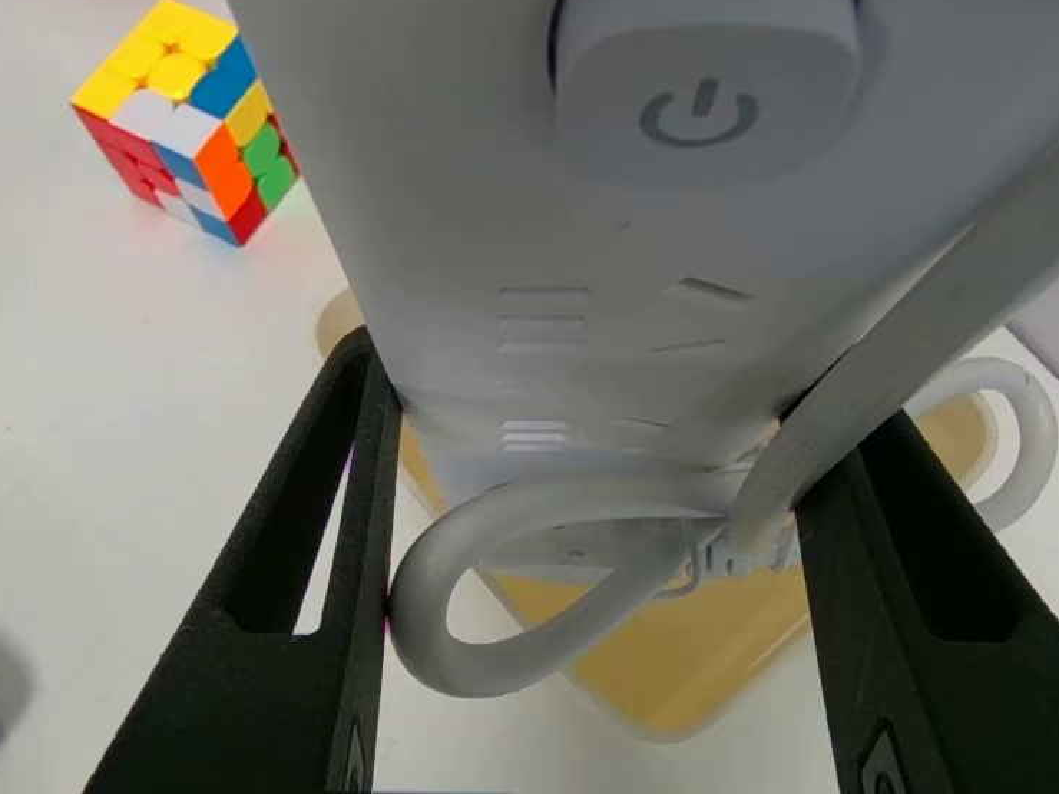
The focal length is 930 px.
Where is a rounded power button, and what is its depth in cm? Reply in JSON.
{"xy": [702, 35], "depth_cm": 5.4}
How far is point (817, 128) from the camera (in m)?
0.06
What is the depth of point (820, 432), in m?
0.10
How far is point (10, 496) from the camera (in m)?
0.32
